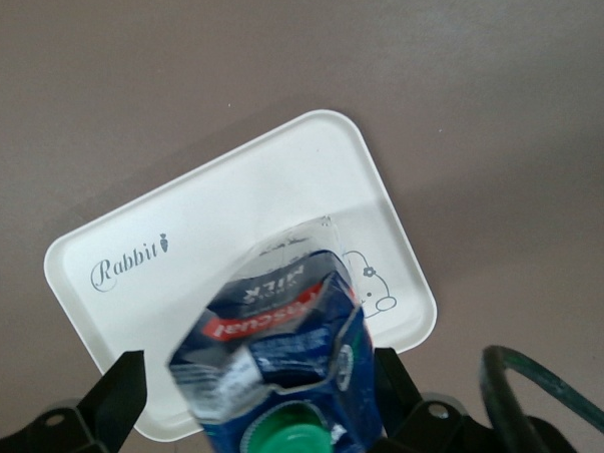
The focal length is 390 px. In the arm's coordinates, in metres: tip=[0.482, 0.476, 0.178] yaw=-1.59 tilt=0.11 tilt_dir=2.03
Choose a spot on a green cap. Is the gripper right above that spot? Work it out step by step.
Green cap: at (293, 428)
Spot straight below the gripper: (260, 355)
Error right in the image: about 0.017 m
Error up in the image: about -0.001 m
Image right, in the arm's axes = (cos(yaw), sin(yaw)) = (cos(-1.59), sin(-1.59)) = (-0.019, -1.000)
Image up, in the arm's axes = (-sin(yaw), cos(yaw)) = (1.000, -0.019)
Move = error right * image right + error up * image up = 0.017 * (-0.019, -1.000) + (-0.001) * (1.000, -0.019) = (-0.001, -0.017) m
Target = tip + move = (0.482, 0.476) + (-0.001, -0.017) = (0.481, 0.459) m
Length of the move = sqrt((-0.001)^2 + (-0.017)^2) = 0.017 m
Lined up (within 0.02 m)? 0.017 < 0.02, so yes
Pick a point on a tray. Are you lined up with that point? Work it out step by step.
Tray: at (133, 277)
Spot straight below the gripper: (260, 355)
Error right in the image: about -0.141 m
Error up in the image: about -0.026 m (as if seen from straight overhead; perspective puts the point's pixel above the landing spot)
Image right, in the arm's axes = (cos(yaw), sin(yaw)) = (cos(-1.59), sin(-1.59)) = (-0.019, -1.000)
Image up, in the arm's axes = (-sin(yaw), cos(yaw)) = (1.000, -0.019)
Move = error right * image right + error up * image up = -0.141 * (-0.019, -1.000) + (-0.026) * (1.000, -0.019) = (-0.023, 0.141) m
Target = tip + move = (0.482, 0.476) + (-0.023, 0.141) = (0.459, 0.617) m
Length of the move = sqrt((-0.023)^2 + 0.141^2) = 0.143 m
Lined up (within 0.02 m)? 0.143 >= 0.02, so no
